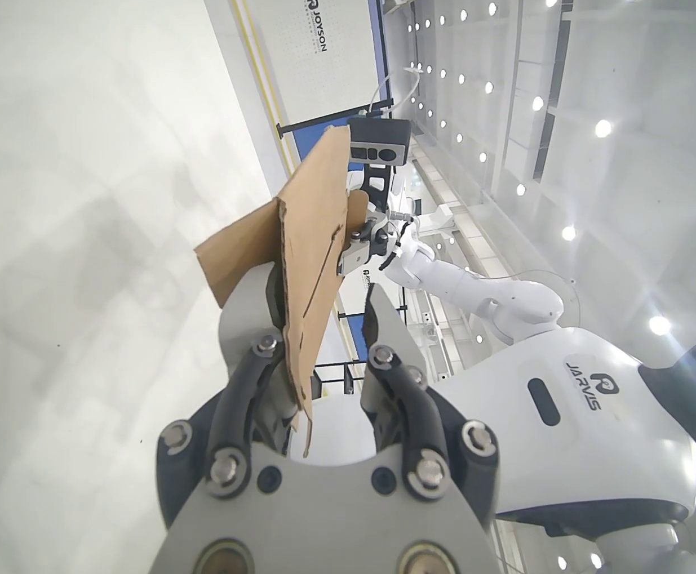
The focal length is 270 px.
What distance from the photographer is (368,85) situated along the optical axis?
250.6 centimetres

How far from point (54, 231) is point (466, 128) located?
697.1 cm

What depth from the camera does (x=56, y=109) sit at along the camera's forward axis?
177 mm

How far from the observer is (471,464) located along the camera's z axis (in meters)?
0.064

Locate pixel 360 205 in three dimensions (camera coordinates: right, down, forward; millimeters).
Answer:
(13, -82, 274)

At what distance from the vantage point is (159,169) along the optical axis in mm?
291

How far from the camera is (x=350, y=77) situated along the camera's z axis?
246.1 cm

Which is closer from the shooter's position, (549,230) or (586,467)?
(586,467)

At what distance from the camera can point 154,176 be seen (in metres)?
0.281

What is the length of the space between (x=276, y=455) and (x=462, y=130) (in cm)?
702.2

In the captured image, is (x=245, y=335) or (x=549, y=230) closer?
(x=245, y=335)

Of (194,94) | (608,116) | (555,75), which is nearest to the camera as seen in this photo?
(194,94)

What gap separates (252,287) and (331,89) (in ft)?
10.086

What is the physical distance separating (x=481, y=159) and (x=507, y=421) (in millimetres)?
6460

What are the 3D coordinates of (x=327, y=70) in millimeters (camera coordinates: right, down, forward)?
(-182, -1999, 2429)

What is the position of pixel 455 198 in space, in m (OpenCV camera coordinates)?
(2.493, -2.061, 6.415)

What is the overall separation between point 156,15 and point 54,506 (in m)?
0.522

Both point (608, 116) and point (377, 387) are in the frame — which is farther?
point (608, 116)

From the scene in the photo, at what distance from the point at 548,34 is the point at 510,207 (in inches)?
101.54

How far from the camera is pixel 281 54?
2340mm

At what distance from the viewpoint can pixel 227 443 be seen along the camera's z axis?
62 mm

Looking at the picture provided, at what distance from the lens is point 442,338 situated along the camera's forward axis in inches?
213.95

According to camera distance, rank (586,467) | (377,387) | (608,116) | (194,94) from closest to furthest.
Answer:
(377,387) < (586,467) < (194,94) < (608,116)
